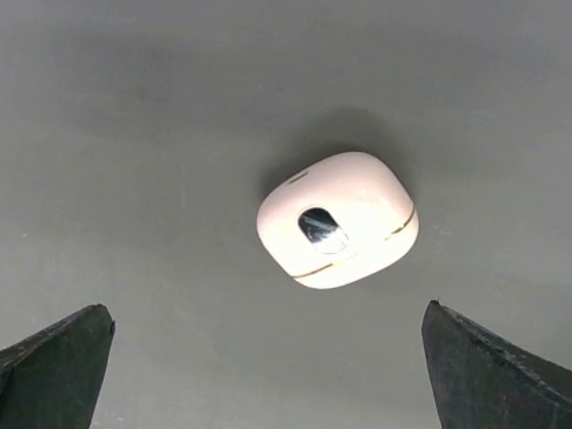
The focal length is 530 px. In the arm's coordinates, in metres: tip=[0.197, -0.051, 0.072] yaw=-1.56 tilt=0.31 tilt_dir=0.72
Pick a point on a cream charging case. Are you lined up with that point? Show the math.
Cream charging case: pixel (338, 223)
Going straight down, the gripper lands at: (292, 232)
Offset right in the image ≈ 0.016 m
Offset up in the image ≈ 0.006 m
Image right, in the arm's axes = (cos(yaw), sin(yaw)) = (cos(-1.56), sin(-1.56)) = (0.011, -1.000)
Image up, in the arm's axes = (-sin(yaw), cos(yaw)) = (1.000, 0.011)
Move = offset right × image right + offset up × image up = 0.016 × (0.011, -1.000) + 0.006 × (1.000, 0.011) = (0.006, -0.016) m
New position = tip + move = (0.197, -0.051) + (0.006, -0.016) = (0.203, -0.067) m
Distance to move = √(0.006² + (-0.016)²) = 0.017 m
Lined up (within 0.02 m)? 0.017 < 0.02, so yes
